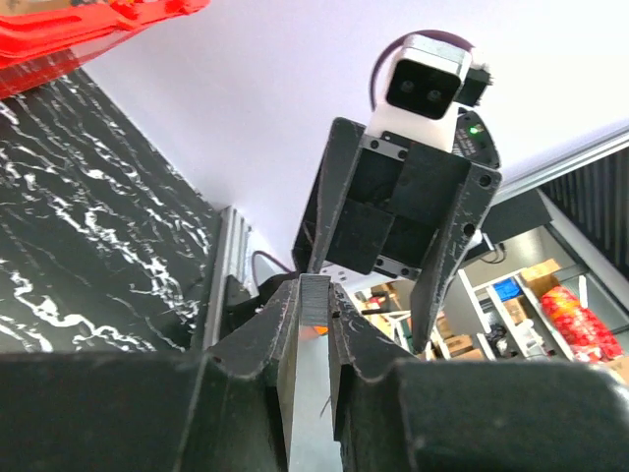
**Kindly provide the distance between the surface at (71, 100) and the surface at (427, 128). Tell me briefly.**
Approximately 52.7 cm.

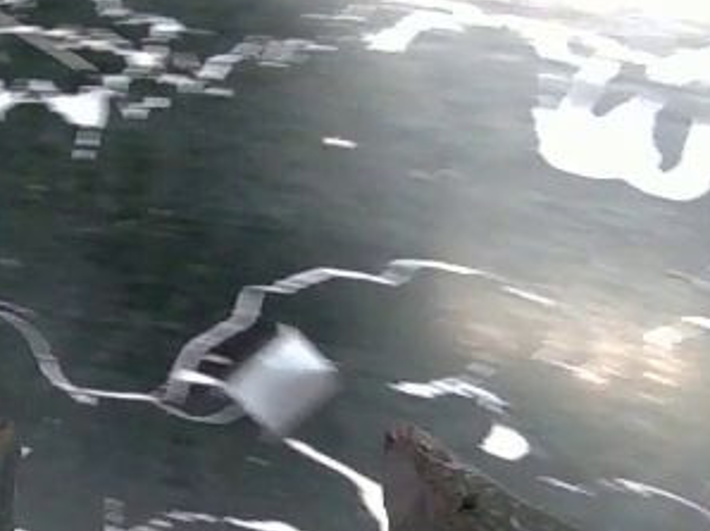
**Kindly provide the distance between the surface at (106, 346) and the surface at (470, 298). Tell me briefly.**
Approximately 6.6 cm.

